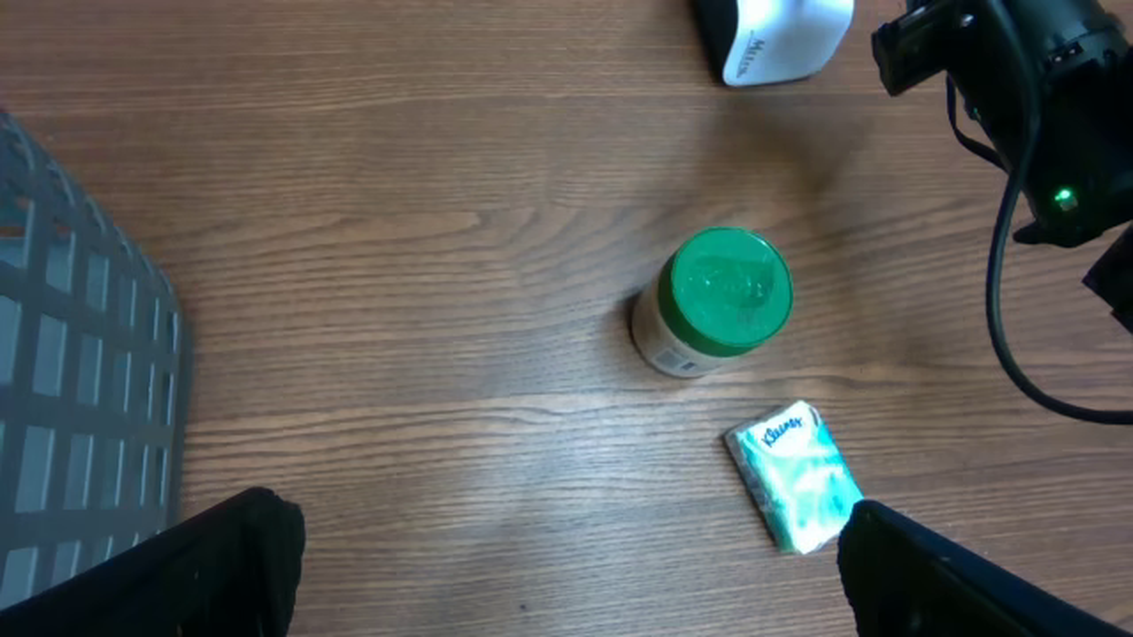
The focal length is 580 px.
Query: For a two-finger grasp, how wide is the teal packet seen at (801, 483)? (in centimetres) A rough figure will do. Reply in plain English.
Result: Around 6 centimetres across.
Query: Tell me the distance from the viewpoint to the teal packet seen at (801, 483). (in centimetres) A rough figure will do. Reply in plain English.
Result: The camera is 32 centimetres from the teal packet seen at (801, 483).
